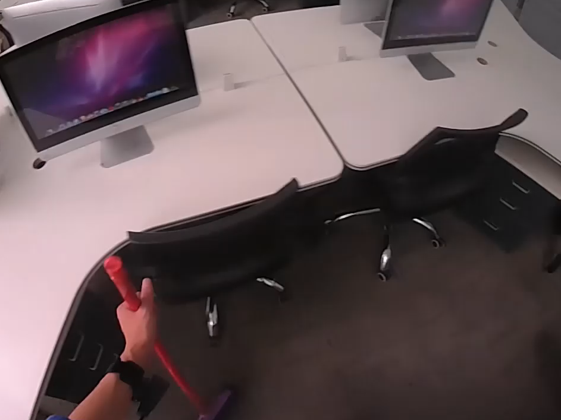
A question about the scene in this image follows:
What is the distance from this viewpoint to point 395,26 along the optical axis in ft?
3.587

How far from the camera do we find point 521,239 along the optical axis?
4.898 feet

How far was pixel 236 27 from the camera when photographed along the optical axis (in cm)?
140.0

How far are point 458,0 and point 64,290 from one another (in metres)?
1.538

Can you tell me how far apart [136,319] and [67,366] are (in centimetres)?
67.4

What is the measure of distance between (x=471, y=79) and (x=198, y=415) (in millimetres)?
1610

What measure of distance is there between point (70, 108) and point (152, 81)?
249 millimetres

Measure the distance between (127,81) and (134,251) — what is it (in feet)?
1.612

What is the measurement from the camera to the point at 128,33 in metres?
0.801

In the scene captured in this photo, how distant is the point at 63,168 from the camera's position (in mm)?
1000

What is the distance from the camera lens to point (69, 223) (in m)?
0.889

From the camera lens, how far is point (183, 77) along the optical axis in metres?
0.964

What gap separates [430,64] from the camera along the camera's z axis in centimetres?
131.0

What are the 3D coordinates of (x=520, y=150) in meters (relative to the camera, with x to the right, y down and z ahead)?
(0.959, -0.219, 1.214)

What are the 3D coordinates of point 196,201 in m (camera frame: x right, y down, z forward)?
(-0.227, -0.023, 0.973)

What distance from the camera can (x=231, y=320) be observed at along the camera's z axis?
149.7cm

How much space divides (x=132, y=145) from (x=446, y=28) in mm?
1173

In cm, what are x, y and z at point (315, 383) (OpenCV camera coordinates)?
(15.1, 72.0, 139.2)
